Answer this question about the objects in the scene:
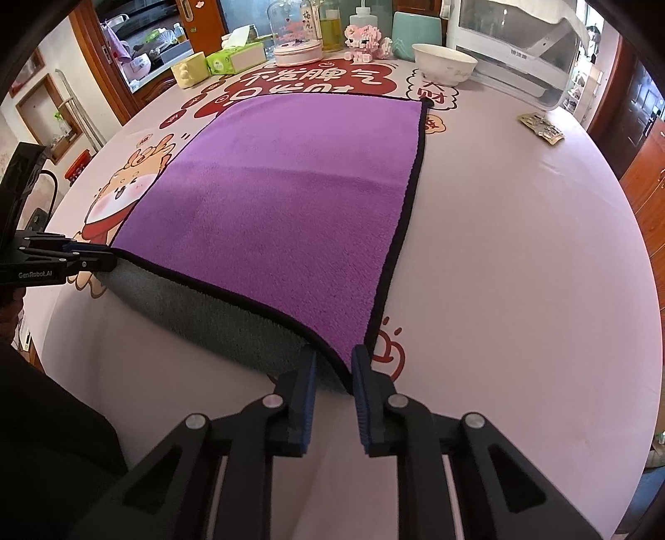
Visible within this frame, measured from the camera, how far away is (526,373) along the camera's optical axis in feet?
0.42

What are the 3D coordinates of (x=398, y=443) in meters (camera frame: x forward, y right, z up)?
(0.064, 0.020, -0.048)

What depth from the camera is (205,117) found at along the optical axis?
0.30m

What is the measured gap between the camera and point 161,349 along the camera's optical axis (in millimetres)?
156

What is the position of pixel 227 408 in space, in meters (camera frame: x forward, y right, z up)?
(0.137, -0.067, -0.078)

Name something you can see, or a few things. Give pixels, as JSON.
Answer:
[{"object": "white appliance", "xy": [519, 45]}, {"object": "tissue pack", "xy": [235, 60]}, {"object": "white bowl", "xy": [444, 63]}, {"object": "pink lidded dish", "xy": [297, 52]}, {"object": "small packet", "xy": [540, 128]}]

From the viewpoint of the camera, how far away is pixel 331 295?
0.521 ft

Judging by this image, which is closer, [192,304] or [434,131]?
[192,304]

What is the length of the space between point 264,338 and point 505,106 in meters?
0.49

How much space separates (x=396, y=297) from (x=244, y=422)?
12.1 cm

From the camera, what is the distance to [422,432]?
6.0cm

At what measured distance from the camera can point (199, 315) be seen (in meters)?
0.16

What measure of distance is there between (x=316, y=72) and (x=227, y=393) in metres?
0.50

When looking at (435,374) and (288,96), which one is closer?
(435,374)

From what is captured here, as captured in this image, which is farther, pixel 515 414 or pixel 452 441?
pixel 515 414

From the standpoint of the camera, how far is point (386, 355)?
145 mm

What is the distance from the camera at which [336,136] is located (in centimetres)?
22.8

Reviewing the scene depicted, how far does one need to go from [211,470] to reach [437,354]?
0.437 ft
